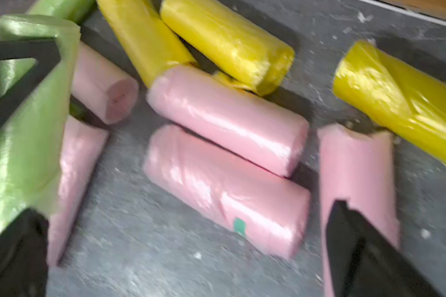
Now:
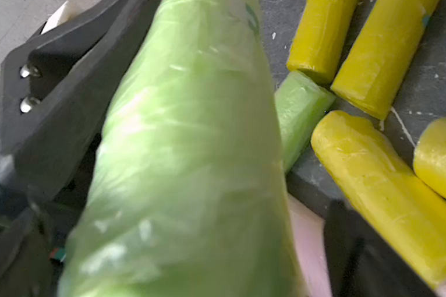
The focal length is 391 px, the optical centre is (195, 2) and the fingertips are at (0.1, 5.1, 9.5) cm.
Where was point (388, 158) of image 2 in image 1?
[147, 9]
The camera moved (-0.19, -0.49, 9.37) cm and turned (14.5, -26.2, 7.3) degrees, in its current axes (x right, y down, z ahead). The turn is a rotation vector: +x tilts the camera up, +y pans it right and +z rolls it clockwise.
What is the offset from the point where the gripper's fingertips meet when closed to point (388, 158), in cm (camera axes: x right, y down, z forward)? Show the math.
In image 1: (147, 9)
Lens distortion: small, but non-square pixels can throw off triangulation
Estimated depth: about 30.4 cm
Right of the camera: about 15.1 cm
Down from the camera: about 11.4 cm
Offset = (right, down, depth) - fingertips = (15.1, 11.4, 30.4) - (0.1, 5.1, 9.5) = (15.0, 6.3, 20.9) cm
Is that point where the fingertips would close? no
